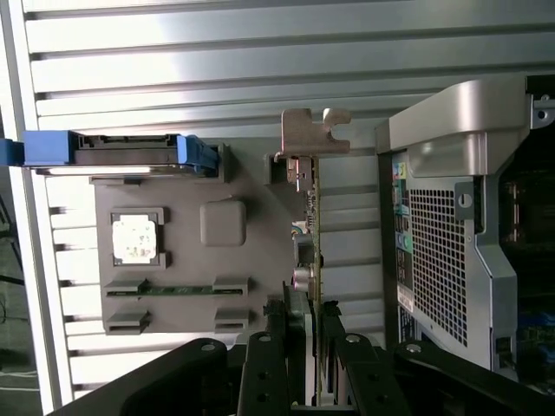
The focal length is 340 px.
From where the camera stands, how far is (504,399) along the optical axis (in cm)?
7.6

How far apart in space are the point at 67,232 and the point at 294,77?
294 millimetres

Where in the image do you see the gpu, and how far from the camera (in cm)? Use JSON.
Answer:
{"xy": [314, 251], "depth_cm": 15.1}

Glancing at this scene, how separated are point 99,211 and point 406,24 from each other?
0.378m

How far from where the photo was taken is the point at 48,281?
368mm

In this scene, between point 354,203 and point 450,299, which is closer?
point 450,299

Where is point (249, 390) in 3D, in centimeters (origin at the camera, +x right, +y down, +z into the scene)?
(-0.6, 4.2, 8.0)

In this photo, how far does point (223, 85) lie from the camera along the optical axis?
0.357 m

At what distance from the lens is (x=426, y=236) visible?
0.950ft

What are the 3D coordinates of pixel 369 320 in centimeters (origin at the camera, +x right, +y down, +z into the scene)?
(10.4, 12.1, 38.0)

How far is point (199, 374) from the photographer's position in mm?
95

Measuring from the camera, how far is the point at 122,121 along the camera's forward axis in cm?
35.9

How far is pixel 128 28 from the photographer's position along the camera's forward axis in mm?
350

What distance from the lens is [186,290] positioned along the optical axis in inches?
13.81

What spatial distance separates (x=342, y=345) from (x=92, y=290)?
350mm

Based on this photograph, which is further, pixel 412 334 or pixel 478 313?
pixel 412 334

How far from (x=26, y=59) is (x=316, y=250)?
387 millimetres

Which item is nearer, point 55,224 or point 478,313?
point 478,313
